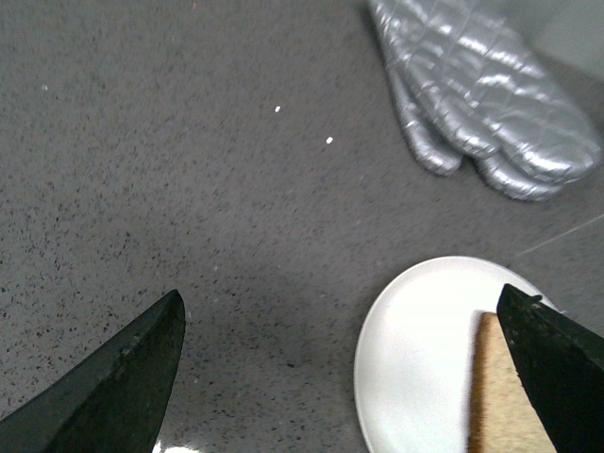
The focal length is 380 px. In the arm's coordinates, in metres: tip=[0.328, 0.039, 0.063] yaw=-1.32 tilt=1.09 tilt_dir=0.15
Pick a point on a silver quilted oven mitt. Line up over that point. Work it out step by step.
Silver quilted oven mitt: pixel (475, 96)
Going straight down, the gripper lands at: (261, 393)
Offset right in the image ≈ 0.179 m
Offset up in the image ≈ 0.261 m
Image right, in the arm's axes = (cos(yaw), sin(yaw)) = (cos(-1.32), sin(-1.32)) = (0.248, -0.969)
Image up, in the arm's axes = (-sin(yaw), cos(yaw)) = (0.969, 0.248)
Move = offset right * image right + offset up * image up = 0.179 * (0.248, -0.969) + 0.261 * (0.969, 0.248) = (0.297, -0.109) m
New position = tip + move = (0.328, 0.039) + (0.297, -0.109) = (0.625, -0.070) m
Distance to move = sqrt(0.297^2 + (-0.109)^2) = 0.316 m
Lined up before moving (within 0.02 m)? 0.316 >= 0.02, so no
